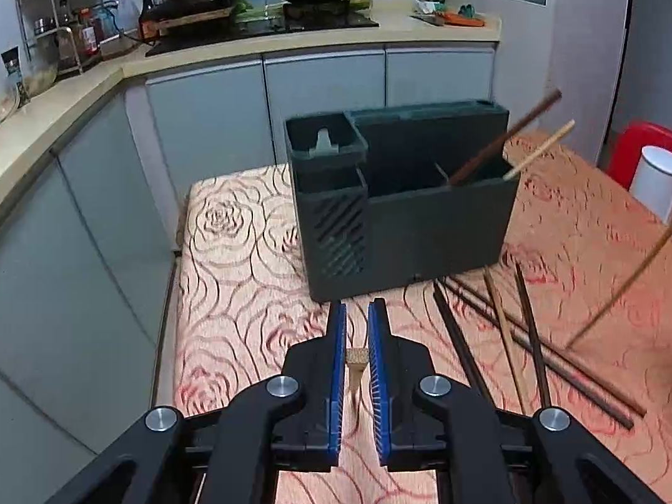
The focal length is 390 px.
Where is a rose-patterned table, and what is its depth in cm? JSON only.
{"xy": [240, 254], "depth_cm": 43.0}
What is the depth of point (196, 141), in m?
1.123
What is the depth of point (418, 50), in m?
1.088
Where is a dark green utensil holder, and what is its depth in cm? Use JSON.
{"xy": [403, 204], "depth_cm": 31.7}
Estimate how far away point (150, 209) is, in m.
1.160
